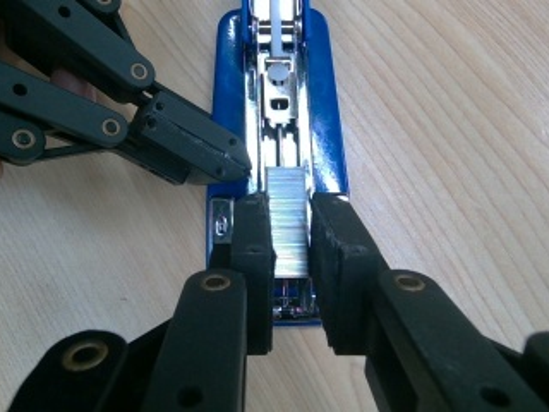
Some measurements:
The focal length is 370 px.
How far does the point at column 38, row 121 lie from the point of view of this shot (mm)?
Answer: 93 millimetres
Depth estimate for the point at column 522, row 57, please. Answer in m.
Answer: 0.175 metres
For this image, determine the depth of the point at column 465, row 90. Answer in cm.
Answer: 17.1 centimetres
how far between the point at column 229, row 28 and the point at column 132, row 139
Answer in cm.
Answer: 7.7 centimetres
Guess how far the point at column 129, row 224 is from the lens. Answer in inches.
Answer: 6.1 inches
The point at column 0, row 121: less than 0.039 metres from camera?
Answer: no
